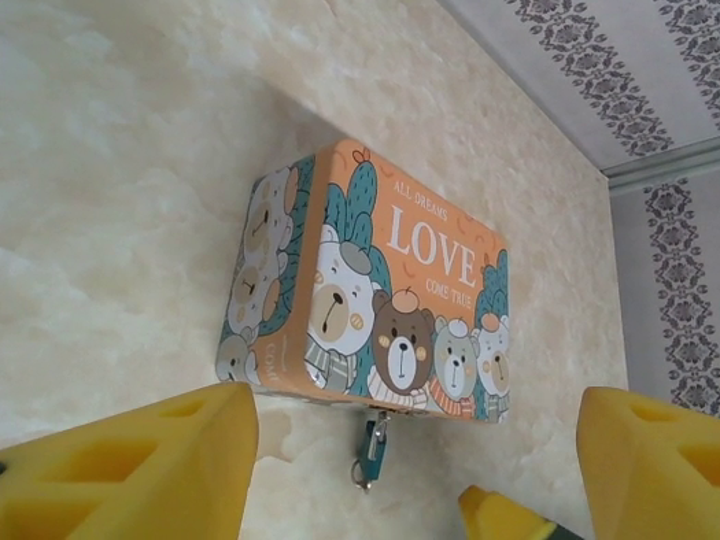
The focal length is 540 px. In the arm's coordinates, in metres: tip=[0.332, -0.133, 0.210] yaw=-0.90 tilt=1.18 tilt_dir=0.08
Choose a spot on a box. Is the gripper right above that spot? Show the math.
Box: pixel (381, 292)
Spot straight below the gripper: (4, 432)
Offset right in the image ≈ 0.125 m
Offset up in the image ≈ 0.071 m
Image right, in the arm's axes = (cos(yaw), sin(yaw)) = (cos(-0.90), sin(-0.90)) = (0.622, -0.783)
Image up, in the arm's axes = (-sin(yaw), cos(yaw)) = (0.783, 0.622)
Move = offset right × image right + offset up × image up = 0.125 × (0.622, -0.783) + 0.071 × (0.783, 0.622) = (0.133, -0.054) m
Target = tip + move = (0.332, -0.133) + (0.133, -0.054) = (0.465, -0.187) m
Distance to move = √(0.133² + (-0.054)²) = 0.144 m
Lined up (within 0.02 m)? 0.144 ≥ 0.02, so no
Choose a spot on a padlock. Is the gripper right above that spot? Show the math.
Padlock: pixel (372, 446)
Spot straight below the gripper: (4, 432)
Offset right in the image ≈ 0.189 m
Offset up in the image ≈ -0.001 m
Image right, in the arm's axes = (cos(yaw), sin(yaw)) = (cos(-0.90), sin(-0.90)) = (0.622, -0.783)
Image up, in the arm's axes = (-sin(yaw), cos(yaw)) = (0.783, 0.622)
Move = offset right × image right + offset up × image up = 0.189 × (0.622, -0.783) + (-0.001) × (0.783, 0.622) = (0.117, -0.149) m
Target = tip + move = (0.332, -0.133) + (0.117, -0.149) = (0.449, -0.282) m
Distance to move = √(0.117² + (-0.149)²) = 0.189 m
Lined up (within 0.02 m)? 0.189 ≥ 0.02, so no
